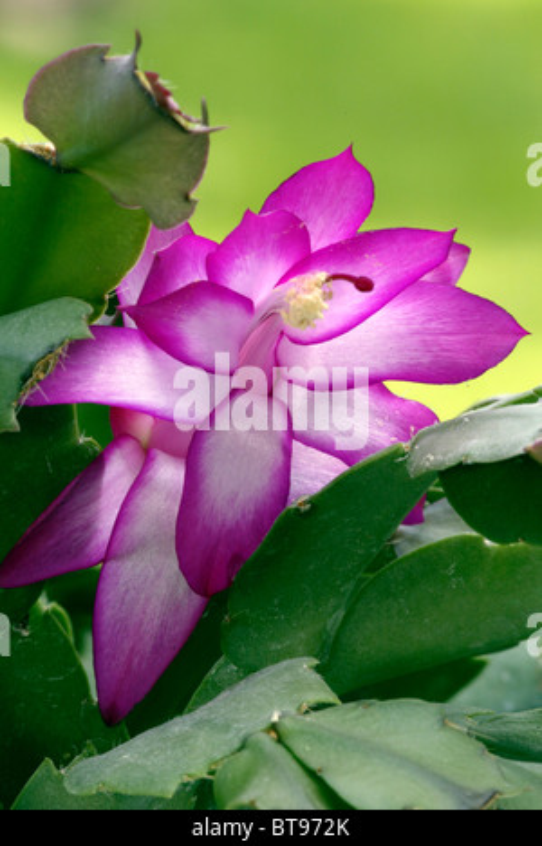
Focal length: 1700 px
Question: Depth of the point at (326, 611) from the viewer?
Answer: Close to 21.0 cm.

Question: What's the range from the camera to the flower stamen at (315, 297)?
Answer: 20.7 cm or so.

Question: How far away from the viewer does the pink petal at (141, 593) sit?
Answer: The depth is 21.0 cm.

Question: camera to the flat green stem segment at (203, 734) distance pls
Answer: Roughly 18.5 cm.

